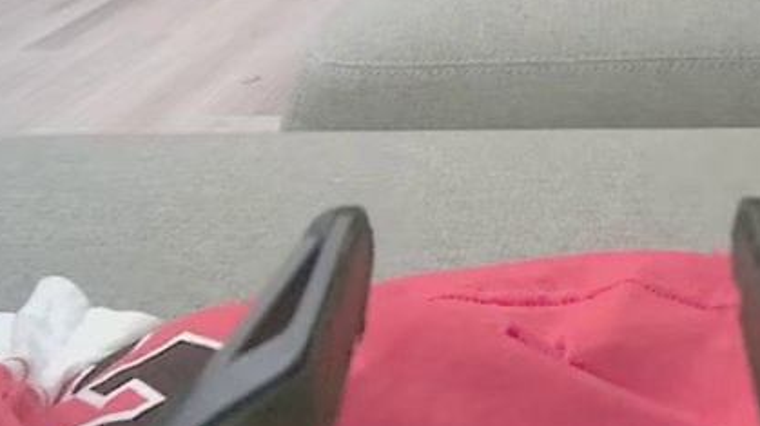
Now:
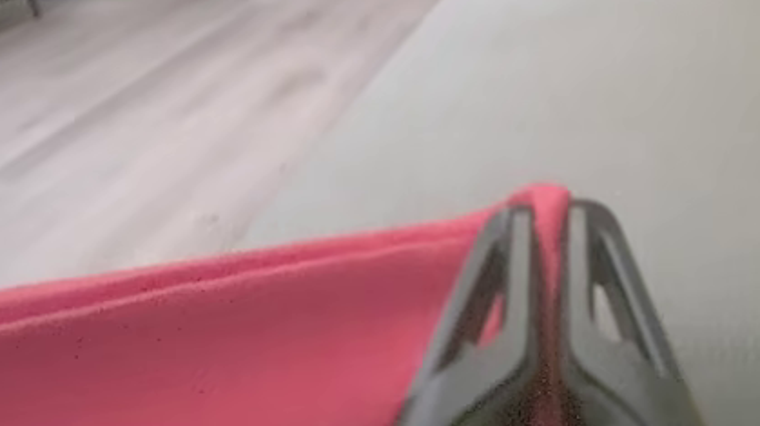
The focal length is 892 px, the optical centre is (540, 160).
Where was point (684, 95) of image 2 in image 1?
out of view
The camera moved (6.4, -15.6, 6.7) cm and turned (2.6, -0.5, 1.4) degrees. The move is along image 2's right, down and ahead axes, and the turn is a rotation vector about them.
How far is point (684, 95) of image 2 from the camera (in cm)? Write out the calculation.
In image 1: out of view, so can't triangulate
Estimated depth ~ 80.6 cm
